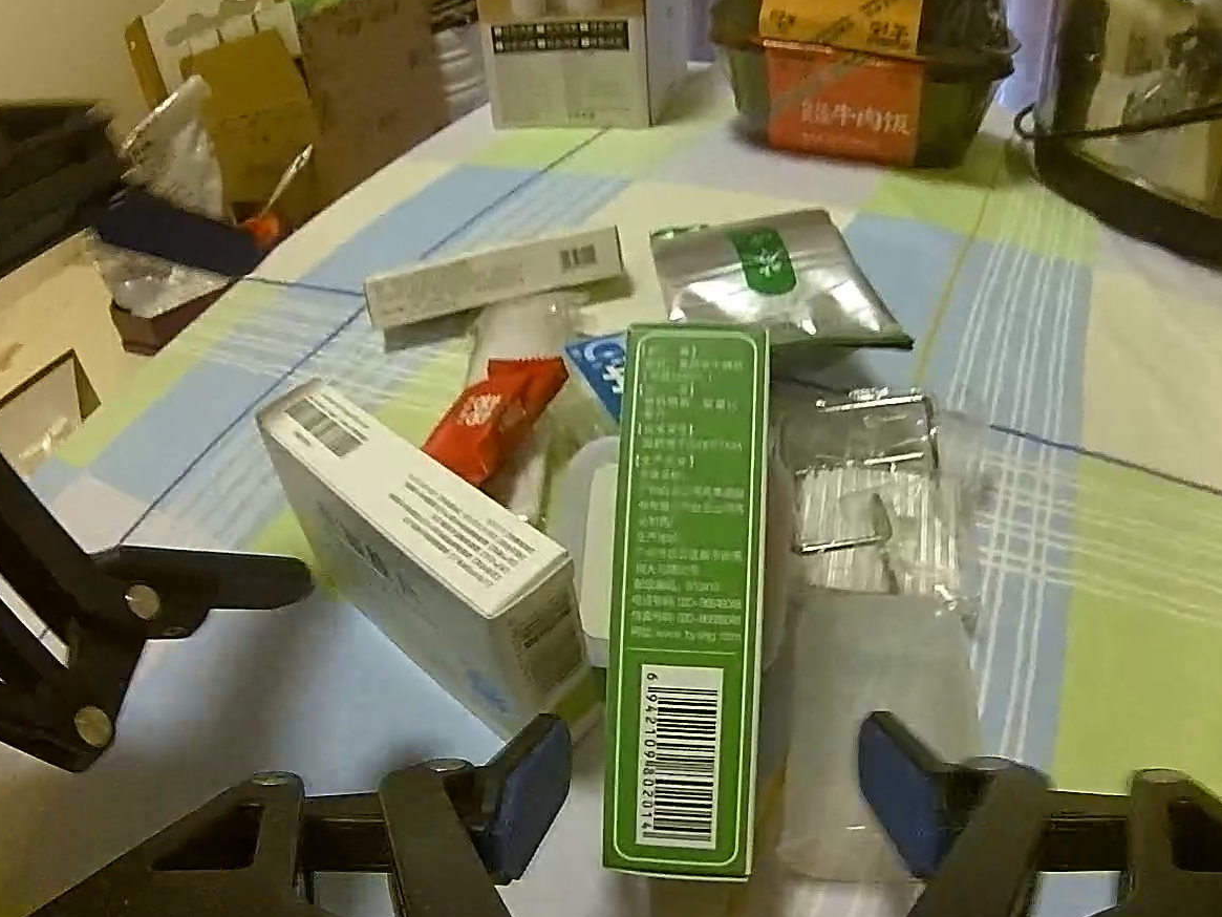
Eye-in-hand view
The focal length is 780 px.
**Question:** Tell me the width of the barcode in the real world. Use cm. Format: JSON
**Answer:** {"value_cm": 1.6}

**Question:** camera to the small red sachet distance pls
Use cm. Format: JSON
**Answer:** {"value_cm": 26.1}

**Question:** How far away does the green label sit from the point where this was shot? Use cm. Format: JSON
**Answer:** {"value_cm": 27.3}

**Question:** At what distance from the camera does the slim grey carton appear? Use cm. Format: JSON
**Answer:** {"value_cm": 35.4}

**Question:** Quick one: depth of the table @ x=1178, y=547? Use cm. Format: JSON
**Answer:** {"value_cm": 26.3}

